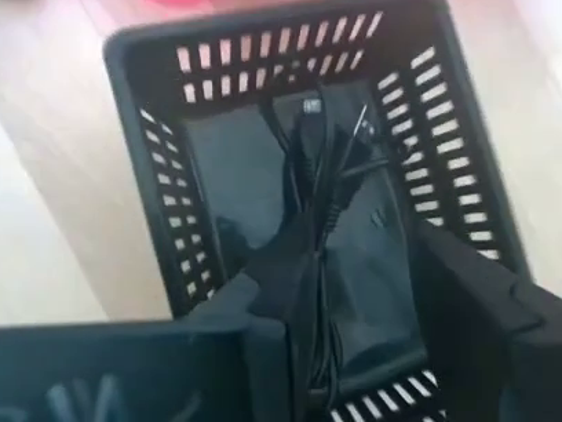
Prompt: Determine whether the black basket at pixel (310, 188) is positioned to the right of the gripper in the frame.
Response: no

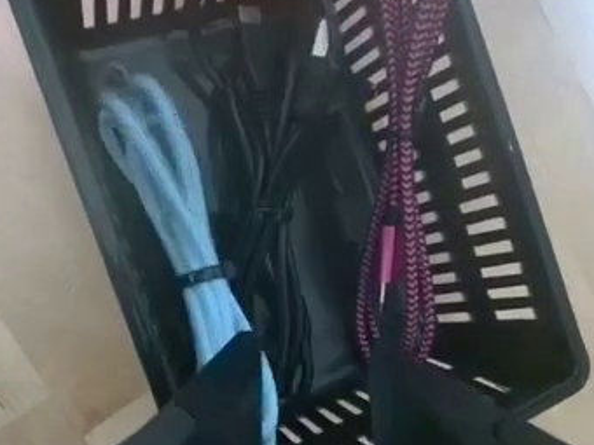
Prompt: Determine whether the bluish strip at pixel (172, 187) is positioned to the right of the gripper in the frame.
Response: no

